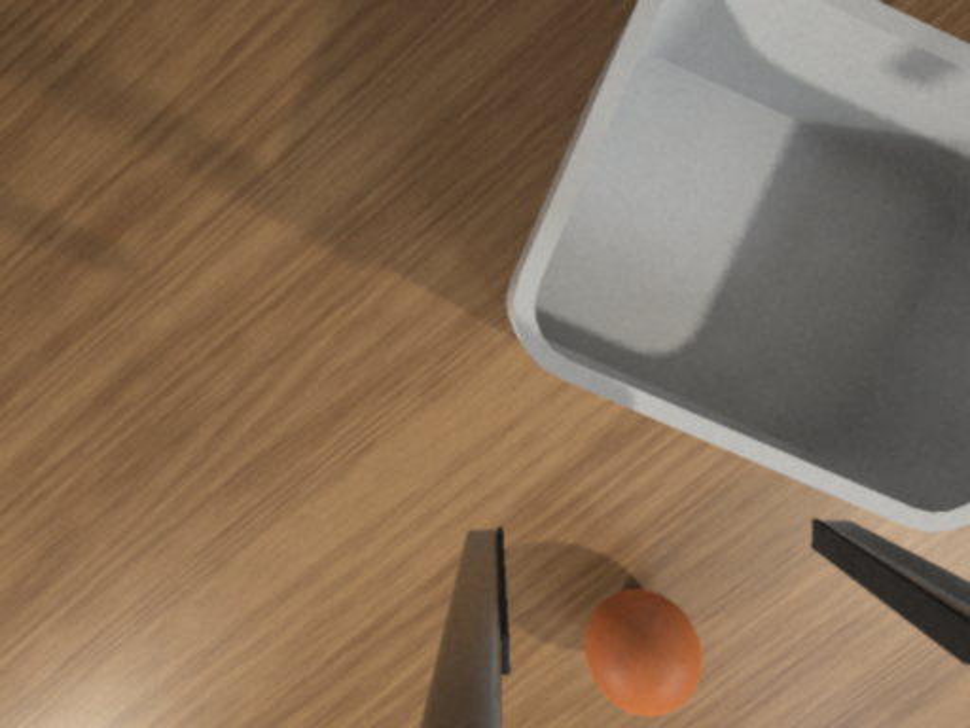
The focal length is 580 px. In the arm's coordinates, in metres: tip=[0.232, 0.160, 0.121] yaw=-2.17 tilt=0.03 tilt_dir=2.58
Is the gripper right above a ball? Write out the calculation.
Ball: pixel (643, 653)
Spot straight below the gripper: (585, 431)
Offset right in the picture ≈ 0.012 m
Offset up in the picture ≈ -0.064 m
Picture right, in the arm's axes = (cos(yaw), sin(yaw)) = (cos(-2.17), sin(-2.17)) = (-0.564, -0.826)
Picture up, in the arm's axes = (-sin(yaw), cos(yaw)) = (0.826, -0.564)
Move = offset right × picture right + offset up × picture up = 0.012 × (-0.564, -0.826) + (-0.064) × (0.826, -0.564) = (-0.060, 0.026) m
Target = tip + move = (0.232, 0.160) + (-0.060, 0.026) = (0.172, 0.186) m
Length of the move = √((-0.060)² + 0.026²) = 0.065 m
Lined up (within 0.02 m)? 0.065 ≥ 0.02, so no
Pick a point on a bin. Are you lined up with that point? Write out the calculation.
Bin: pixel (773, 245)
Spot straight below the gripper: (585, 431)
Offset right in the picture ≈ 0.066 m
Offset up in the picture ≈ 0.065 m
Picture right, in the arm's axes = (cos(yaw), sin(yaw)) = (cos(-2.17), sin(-2.17)) = (-0.564, -0.826)
Picture up, in the arm's axes = (-sin(yaw), cos(yaw)) = (0.826, -0.564)
Move = offset right × picture right + offset up × picture up = 0.066 × (-0.564, -0.826) + 0.065 × (0.826, -0.564) = (0.016, -0.091) m
Target = tip + move = (0.232, 0.160) + (0.016, -0.091) = (0.248, 0.069) m
Length of the move = √(0.016² + (-0.091)²) = 0.092 m
Lined up (within 0.02 m)? 0.092 ≥ 0.02, so no
